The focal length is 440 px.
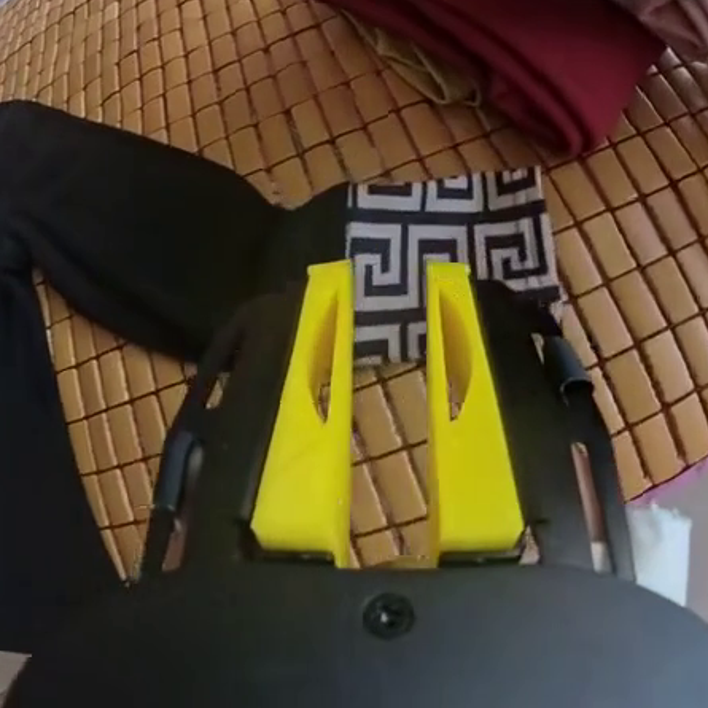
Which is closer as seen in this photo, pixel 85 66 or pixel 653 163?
pixel 653 163

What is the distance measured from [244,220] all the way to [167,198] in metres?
0.068

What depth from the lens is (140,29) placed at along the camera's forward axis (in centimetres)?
34.3

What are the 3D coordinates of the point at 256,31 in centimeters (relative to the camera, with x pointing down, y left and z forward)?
(-26.9, 9.0, 31.0)

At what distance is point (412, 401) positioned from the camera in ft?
0.843

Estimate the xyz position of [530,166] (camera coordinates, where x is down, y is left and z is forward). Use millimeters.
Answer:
(-116, -112, 250)

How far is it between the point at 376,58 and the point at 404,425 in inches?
10.14

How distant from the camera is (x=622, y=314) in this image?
23.2 centimetres

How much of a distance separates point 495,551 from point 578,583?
0.014 m

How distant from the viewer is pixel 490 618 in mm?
49

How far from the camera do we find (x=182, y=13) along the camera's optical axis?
0.335 m

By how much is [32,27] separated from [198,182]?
448 mm

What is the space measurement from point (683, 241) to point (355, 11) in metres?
0.272

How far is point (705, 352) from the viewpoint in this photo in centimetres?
21.7

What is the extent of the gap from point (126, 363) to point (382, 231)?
0.203m

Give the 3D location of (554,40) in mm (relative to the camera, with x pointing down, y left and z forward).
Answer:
(-168, -110, 188)

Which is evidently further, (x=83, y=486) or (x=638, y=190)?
(x=83, y=486)

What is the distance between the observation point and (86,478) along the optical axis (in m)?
0.302

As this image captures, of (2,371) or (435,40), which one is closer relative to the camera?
(435,40)

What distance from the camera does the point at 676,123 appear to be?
225 millimetres

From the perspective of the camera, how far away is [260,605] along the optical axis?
0.172 ft
